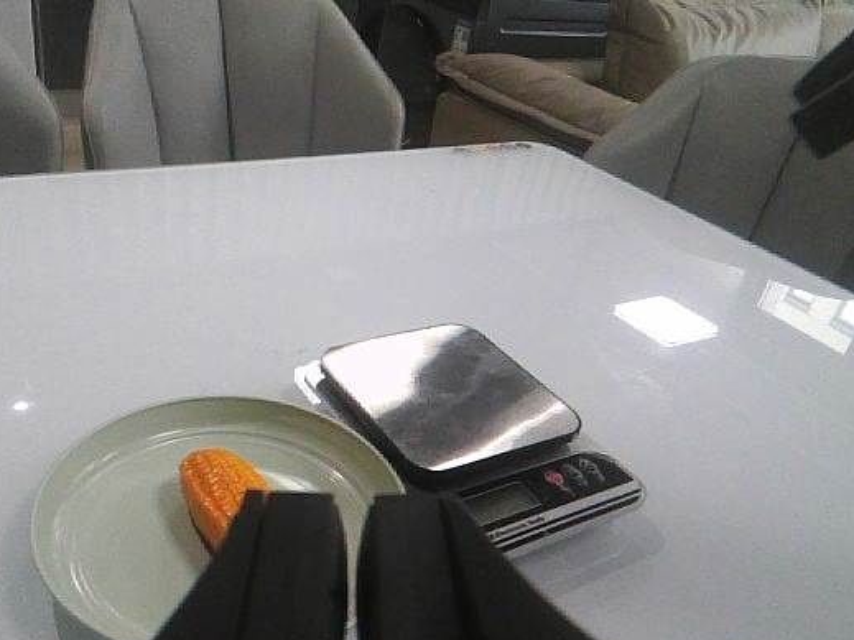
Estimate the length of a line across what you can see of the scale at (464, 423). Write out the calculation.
Real size ≈ 19.6 cm
Opposite edges: (366, 341), (585, 527)
Size in the image = √((585 − 366)² + (527 − 341)²) = 287 px
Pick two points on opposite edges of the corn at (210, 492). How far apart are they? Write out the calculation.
Real size ≈ 4.0 cm
Opposite edges: (191, 515), (240, 458)
Size in the image = √((240 − 191)² + (515 − 458)²) = 75 px
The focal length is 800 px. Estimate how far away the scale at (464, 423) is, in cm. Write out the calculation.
Depth = focal length × real size / size in the image = 800 × 19.6 / 287 = 54.6 cm
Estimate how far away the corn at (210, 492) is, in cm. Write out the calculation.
Depth = focal length × real size / size in the image = 800 × 4.0 / 75 = 42.7 cm
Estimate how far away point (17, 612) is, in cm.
39.1
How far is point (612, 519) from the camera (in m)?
0.484
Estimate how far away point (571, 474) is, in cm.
50.0
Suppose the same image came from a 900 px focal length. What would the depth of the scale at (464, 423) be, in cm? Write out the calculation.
Depth = focal length × real size / size in the image = 900 × 19.6 / 287 = 61.5 cm
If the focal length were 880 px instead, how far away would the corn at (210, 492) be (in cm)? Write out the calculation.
Depth = focal length × real size / size in the image = 880 × 4.0 / 75 = 46.9 cm
